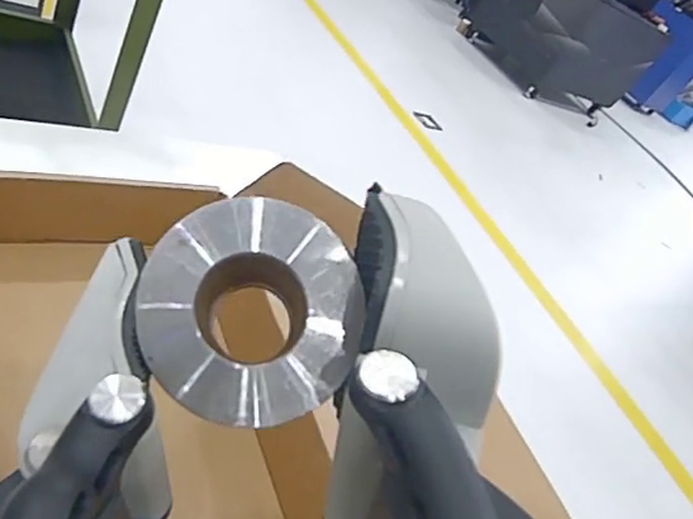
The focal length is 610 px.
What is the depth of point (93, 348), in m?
0.102
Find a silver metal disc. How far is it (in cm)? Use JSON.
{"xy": [224, 247], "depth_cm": 11.5}
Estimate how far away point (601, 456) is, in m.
1.523
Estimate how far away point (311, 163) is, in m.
1.906
